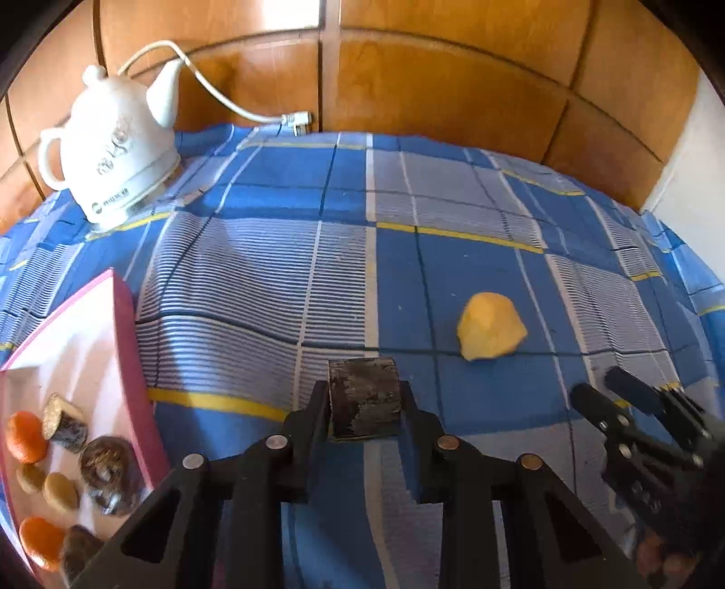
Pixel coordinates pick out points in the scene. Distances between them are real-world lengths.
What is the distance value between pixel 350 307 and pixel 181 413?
0.117 m

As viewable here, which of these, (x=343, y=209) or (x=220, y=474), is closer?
(x=220, y=474)

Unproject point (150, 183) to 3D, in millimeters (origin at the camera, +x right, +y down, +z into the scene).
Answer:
(-235, -147, 218)

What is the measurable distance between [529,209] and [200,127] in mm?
491

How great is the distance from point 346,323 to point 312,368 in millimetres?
35

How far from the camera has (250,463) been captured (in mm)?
63

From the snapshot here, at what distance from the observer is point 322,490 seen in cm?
10.8

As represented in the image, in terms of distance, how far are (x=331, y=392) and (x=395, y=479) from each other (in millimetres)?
60

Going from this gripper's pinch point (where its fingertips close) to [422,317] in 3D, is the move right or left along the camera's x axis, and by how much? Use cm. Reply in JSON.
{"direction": "right", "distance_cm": 3.9}

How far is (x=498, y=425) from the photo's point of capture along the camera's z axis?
13.6 cm

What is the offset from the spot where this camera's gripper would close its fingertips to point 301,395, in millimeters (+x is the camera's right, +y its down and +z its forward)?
(-30, 6, 5)

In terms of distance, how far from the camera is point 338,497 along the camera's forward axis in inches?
4.24

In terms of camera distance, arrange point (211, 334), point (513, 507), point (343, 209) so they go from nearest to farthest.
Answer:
1. point (513, 507)
2. point (211, 334)
3. point (343, 209)

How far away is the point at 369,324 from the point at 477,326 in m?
0.064

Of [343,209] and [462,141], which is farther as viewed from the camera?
[462,141]

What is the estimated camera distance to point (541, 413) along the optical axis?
14.0 centimetres

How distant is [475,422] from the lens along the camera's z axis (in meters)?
0.137

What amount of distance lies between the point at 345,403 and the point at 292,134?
0.366 meters

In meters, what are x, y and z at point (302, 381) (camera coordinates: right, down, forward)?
(-0.030, 0.034, 0.142)

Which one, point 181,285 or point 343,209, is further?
point 343,209

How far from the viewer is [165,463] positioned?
0.323 ft

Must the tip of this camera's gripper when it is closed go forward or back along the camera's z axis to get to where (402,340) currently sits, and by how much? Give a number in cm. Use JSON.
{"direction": "forward", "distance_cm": 3.2}

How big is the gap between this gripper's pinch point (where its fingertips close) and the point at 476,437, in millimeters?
71

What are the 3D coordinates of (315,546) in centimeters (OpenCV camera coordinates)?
(-1.8, 9.4, 8.3)

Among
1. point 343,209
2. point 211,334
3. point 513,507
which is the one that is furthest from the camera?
point 343,209

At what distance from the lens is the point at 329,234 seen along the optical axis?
0.205 m

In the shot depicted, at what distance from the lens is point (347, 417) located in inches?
3.97
